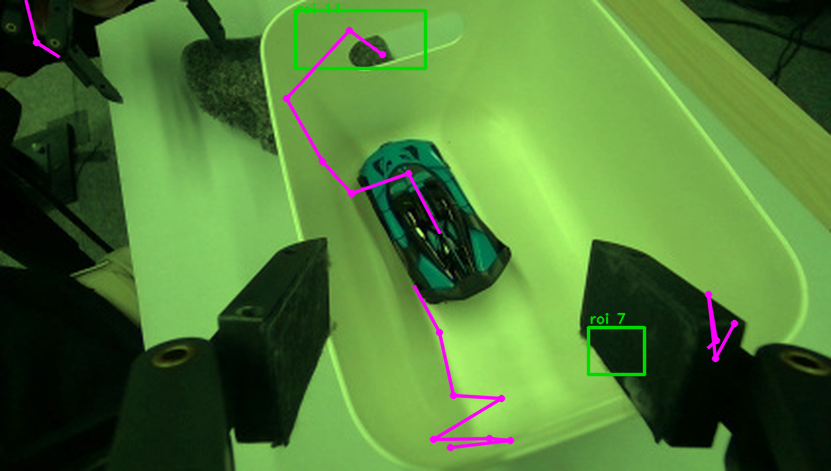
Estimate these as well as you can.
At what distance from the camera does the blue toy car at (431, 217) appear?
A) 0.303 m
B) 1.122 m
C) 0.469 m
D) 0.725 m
A)
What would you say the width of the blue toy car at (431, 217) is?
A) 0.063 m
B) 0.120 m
A)
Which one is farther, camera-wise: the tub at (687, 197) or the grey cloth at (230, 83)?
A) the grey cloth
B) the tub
A)
